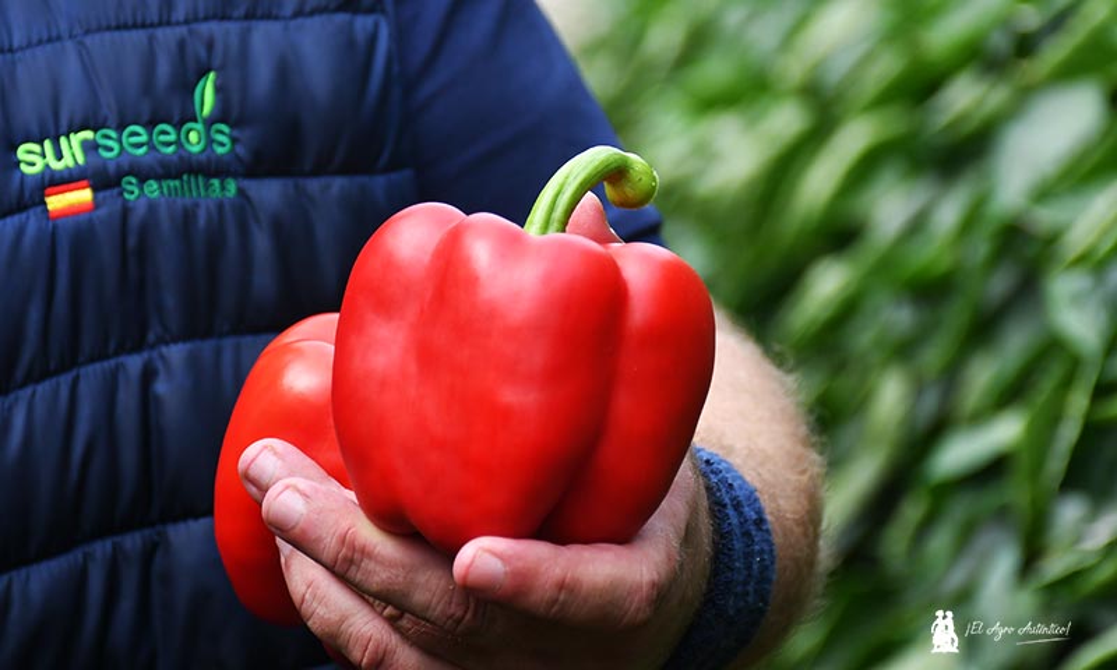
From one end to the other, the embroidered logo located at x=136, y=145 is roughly 6.7 cm.
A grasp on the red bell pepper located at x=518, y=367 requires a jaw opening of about 10.2 cm.
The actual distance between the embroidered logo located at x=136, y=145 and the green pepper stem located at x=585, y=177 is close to 18.8 cm.
